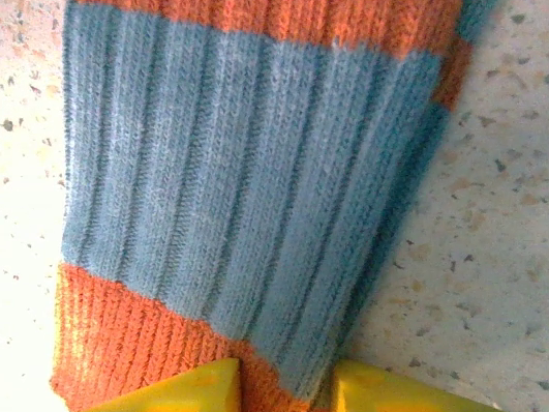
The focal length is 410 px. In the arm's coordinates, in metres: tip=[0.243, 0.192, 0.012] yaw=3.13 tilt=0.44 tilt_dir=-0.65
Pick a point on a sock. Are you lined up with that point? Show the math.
Sock: pixel (254, 118)
Spot straight below the gripper: (284, 379)
Offset right in the image ≈ -0.003 m
Offset up in the image ≈ 0.057 m
Image right, in the arm's axes = (cos(yaw), sin(yaw)) = (cos(3.13), sin(3.13)) = (-1.000, 0.012)
Image up, in the arm's axes = (-sin(yaw), cos(yaw)) = (-0.012, -1.000)
Move = offset right × image right + offset up × image up = -0.003 × (-1.000, 0.012) + 0.057 × (-0.012, -1.000) = (0.002, -0.057) m
Target = tip + move = (0.243, 0.192) + (0.002, -0.057) = (0.245, 0.135) m
Length of the move = √(0.002² + (-0.057)²) = 0.057 m
Lined up (within 0.02 m)? 0.057 ≥ 0.02, so no
